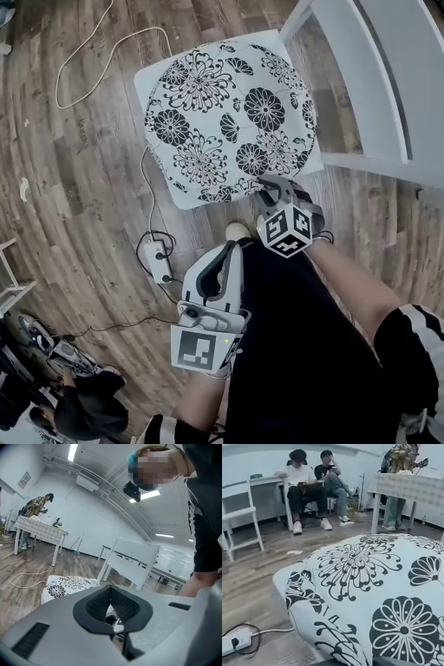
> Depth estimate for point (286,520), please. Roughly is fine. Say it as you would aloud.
two hundred ninety-four centimetres
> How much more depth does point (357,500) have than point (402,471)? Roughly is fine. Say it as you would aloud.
one hundred ninety-four centimetres
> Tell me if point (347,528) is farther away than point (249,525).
no
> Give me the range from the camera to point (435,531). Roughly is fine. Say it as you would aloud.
two hundred thirty-seven centimetres
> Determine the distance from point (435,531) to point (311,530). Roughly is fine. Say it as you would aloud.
two hundred thirty-seven centimetres
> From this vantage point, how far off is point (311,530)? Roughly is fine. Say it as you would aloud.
two hundred nine centimetres
